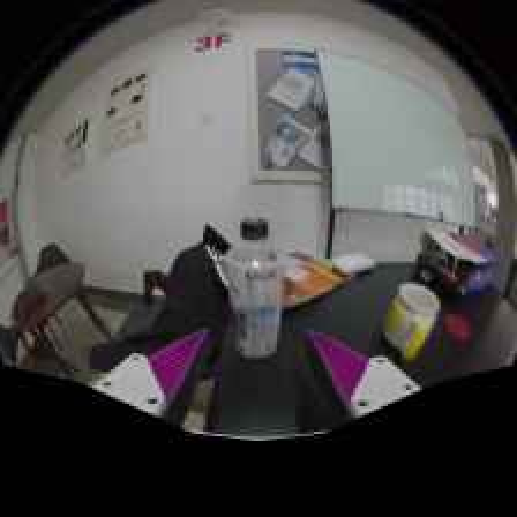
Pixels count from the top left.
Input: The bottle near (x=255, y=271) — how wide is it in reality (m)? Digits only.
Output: 0.06
